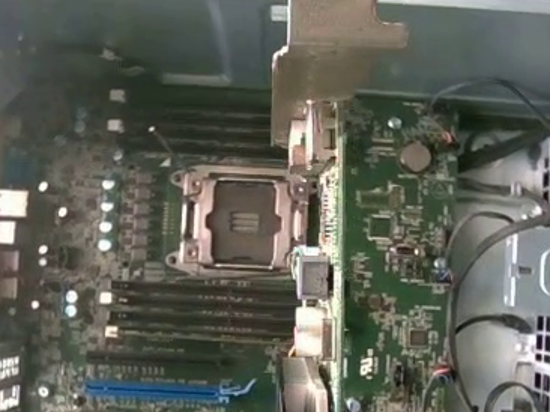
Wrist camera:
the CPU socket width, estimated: 8cm
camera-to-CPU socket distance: 40cm
